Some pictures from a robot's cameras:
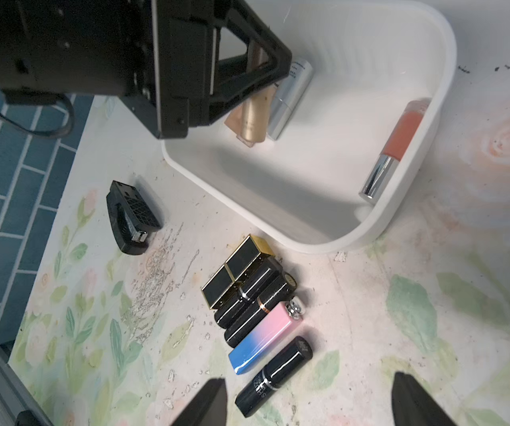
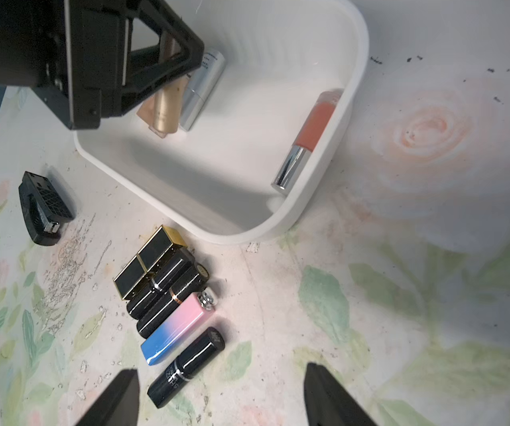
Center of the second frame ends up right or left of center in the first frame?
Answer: right
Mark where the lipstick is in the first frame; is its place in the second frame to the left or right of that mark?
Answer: left
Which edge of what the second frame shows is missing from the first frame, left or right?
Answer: right
